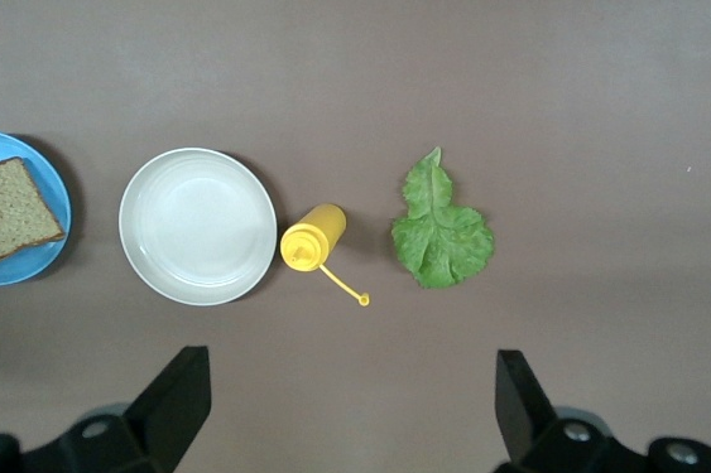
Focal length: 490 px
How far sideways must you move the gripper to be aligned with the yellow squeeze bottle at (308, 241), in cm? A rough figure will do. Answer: My estimate is 6 cm left.
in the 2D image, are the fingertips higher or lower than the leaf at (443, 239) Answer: In the 2D image, the fingertips appear lower than the leaf at (443, 239).
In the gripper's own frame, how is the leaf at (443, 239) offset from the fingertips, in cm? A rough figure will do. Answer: The gripper should go 8 cm right, 6 cm down and 42 cm forward.
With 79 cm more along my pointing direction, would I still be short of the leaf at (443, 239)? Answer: nope
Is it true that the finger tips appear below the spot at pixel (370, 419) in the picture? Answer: Nope.
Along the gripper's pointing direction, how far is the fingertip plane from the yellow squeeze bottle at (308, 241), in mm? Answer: 296 mm more.
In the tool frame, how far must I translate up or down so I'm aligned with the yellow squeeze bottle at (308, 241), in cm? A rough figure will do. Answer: Shift 3 cm down.
